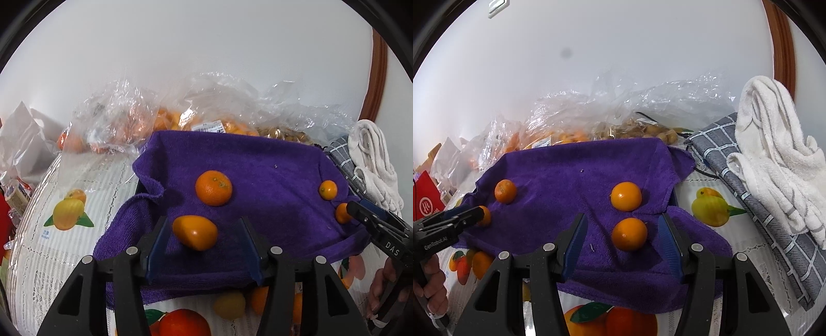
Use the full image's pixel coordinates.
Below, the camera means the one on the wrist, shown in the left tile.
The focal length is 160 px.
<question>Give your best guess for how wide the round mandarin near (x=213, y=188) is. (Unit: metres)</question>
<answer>approximately 0.041 m</answer>
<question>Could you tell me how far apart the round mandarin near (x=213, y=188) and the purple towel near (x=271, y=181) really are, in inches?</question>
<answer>approximately 4.3 in</answer>
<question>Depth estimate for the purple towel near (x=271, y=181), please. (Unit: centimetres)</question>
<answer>approximately 22.3 cm</answer>
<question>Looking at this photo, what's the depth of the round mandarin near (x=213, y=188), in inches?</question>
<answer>approximately 6.5 in</answer>
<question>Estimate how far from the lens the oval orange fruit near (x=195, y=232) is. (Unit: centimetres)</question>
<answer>approximately 12.7 cm</answer>
